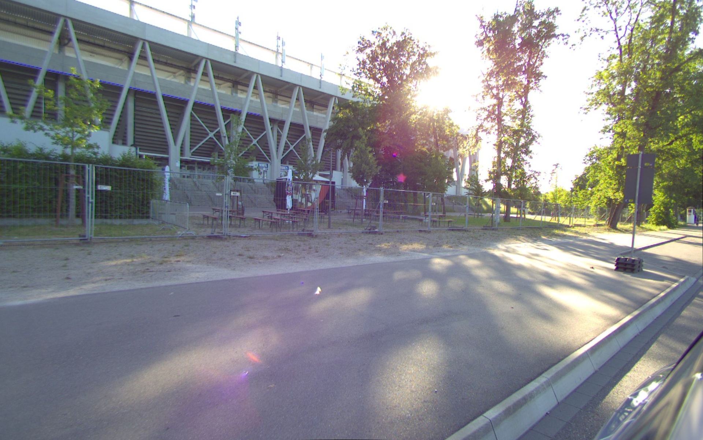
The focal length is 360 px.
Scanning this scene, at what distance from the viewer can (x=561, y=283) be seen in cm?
704

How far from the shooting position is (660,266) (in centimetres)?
1075

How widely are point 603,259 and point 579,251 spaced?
6.13ft

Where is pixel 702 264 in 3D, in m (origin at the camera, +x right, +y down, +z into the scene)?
(11.54, 1.53, 11.79)

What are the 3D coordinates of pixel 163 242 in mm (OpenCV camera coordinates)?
(-4938, 701, 9806)

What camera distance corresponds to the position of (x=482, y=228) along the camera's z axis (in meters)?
22.4

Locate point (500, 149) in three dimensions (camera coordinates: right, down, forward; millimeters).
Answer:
(13240, -5488, 31280)

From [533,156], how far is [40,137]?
36593mm

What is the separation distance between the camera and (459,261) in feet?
30.4

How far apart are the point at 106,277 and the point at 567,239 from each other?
18347mm

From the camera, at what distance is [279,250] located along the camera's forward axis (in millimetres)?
9760

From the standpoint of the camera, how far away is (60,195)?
1179cm

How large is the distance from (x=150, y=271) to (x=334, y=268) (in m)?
3.39

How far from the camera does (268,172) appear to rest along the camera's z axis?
60798mm

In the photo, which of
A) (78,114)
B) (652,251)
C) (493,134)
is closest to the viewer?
(78,114)

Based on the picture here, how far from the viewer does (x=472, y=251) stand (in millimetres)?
11639

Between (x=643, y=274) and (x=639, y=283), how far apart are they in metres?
1.75

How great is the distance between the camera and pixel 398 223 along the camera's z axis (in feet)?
77.4

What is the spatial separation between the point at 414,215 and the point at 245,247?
69.8 ft

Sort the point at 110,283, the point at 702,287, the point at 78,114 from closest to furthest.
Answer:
the point at 110,283 → the point at 702,287 → the point at 78,114

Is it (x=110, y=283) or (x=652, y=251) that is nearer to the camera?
(x=110, y=283)

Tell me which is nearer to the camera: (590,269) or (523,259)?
(590,269)

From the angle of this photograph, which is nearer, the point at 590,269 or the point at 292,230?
the point at 590,269
